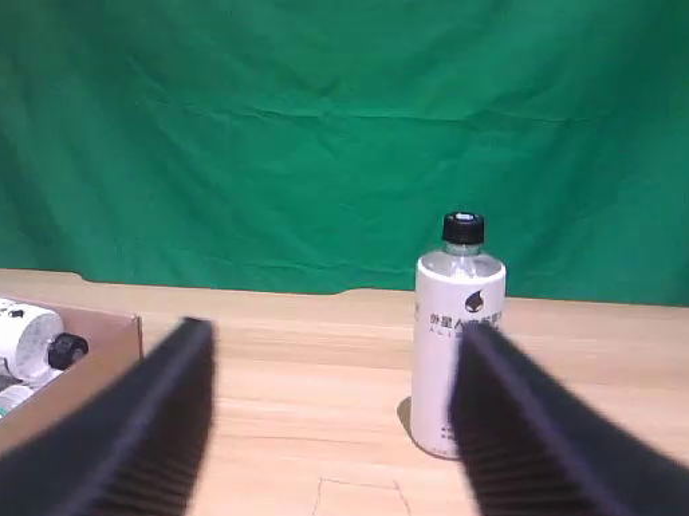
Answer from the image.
Q: Where along the depth axis is the spot at (615, 389), counting from the camera?
A: 62.7 centimetres.
Q: Is the spot at (278, 389) in front of the spot at (306, 276), as seen from the camera? Reply YES or NO.
A: YES.
Q: How far away from the viewer does the spot at (496, 160) sit?
A: 103.5 centimetres.
Q: checking depth order, the spot at (30, 245) or the spot at (514, 67) nearer the camera?
A: The spot at (514, 67).
